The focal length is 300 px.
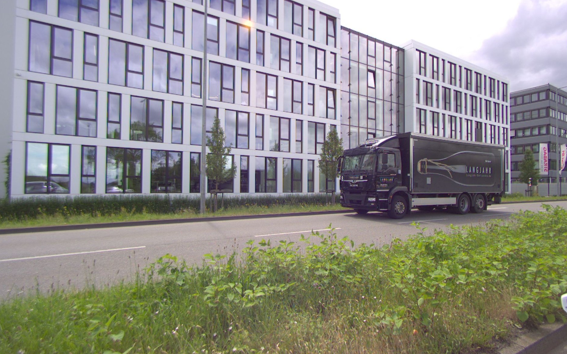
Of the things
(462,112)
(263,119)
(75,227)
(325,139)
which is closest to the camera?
(75,227)

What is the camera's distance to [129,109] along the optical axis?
67.3 feet

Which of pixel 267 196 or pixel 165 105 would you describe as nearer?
pixel 165 105

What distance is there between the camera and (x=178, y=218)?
10506 mm

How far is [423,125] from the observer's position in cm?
3778

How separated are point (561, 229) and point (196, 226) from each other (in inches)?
352

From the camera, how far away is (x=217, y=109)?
934 inches

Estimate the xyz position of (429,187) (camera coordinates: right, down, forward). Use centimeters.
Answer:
(642, 44, 1311)

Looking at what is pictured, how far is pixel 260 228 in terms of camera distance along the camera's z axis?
29.7 feet

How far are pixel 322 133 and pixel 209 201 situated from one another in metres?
13.1

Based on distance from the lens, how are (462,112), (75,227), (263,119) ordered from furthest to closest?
1. (462,112)
2. (263,119)
3. (75,227)

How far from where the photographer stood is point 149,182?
21181mm

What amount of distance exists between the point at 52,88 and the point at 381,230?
20.6 m

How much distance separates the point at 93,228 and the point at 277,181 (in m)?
18.5

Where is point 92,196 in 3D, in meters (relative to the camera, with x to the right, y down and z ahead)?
(-11.76, 1.16, 18.49)

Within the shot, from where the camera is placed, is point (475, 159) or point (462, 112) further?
point (462, 112)

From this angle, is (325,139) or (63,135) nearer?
(63,135)

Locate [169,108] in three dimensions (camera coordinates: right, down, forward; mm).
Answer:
(-8267, -4830, 21827)

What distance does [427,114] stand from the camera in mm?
37819

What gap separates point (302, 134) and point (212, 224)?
19.4 m

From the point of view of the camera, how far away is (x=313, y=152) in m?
28.5

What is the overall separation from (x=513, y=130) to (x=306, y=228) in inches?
2899

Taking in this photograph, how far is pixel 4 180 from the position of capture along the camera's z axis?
17790mm
